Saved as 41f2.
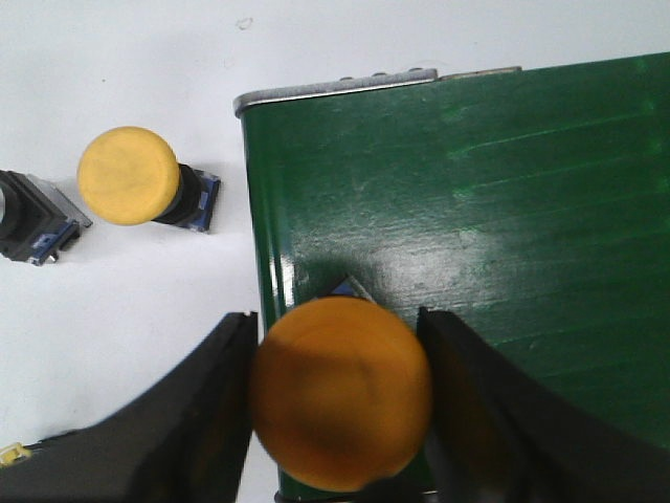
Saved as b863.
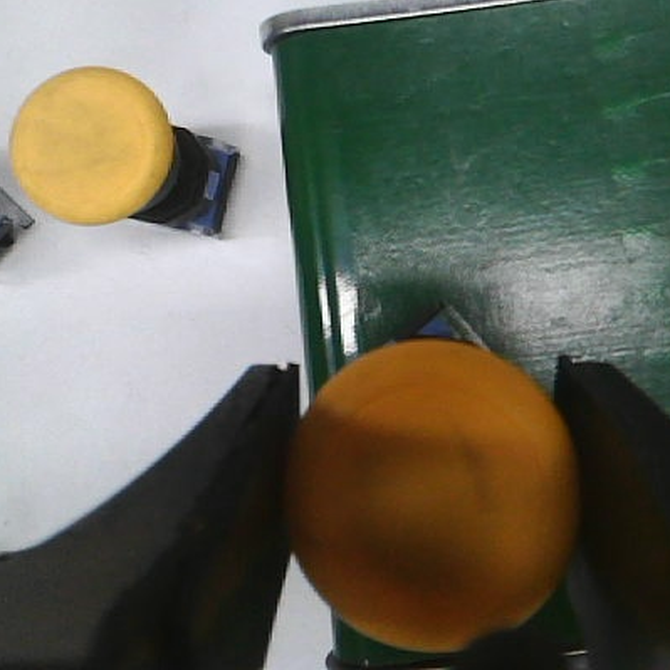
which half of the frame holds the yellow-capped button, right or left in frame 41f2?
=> left
